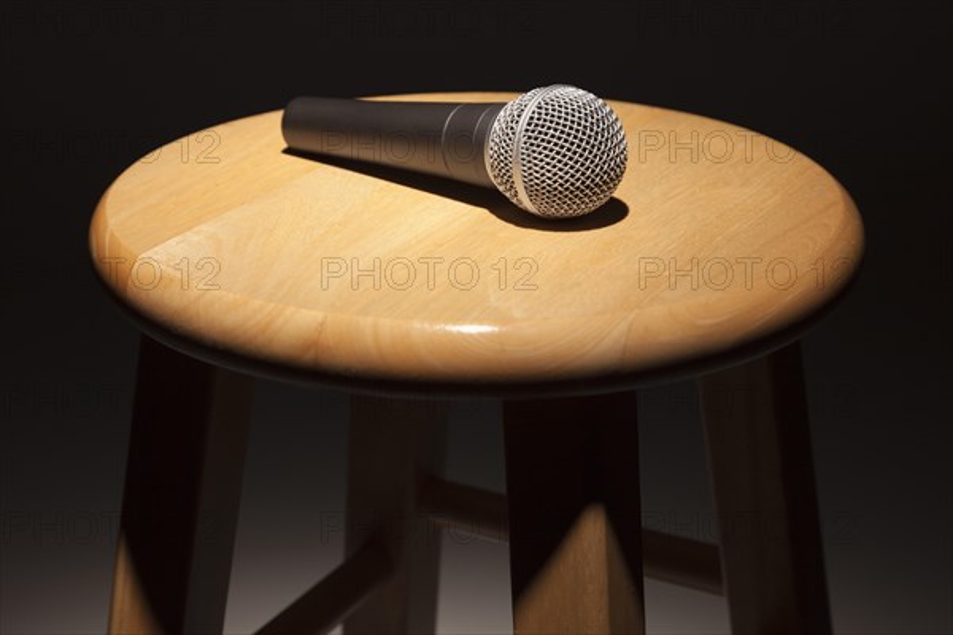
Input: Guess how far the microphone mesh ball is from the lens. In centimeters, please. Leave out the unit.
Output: 92.3
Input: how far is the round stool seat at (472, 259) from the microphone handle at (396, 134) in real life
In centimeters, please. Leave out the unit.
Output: 11.2
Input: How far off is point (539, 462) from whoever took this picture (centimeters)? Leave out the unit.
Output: 87.1
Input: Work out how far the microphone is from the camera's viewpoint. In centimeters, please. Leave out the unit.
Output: 95.6
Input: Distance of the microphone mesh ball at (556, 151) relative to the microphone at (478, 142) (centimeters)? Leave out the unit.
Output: 4.4
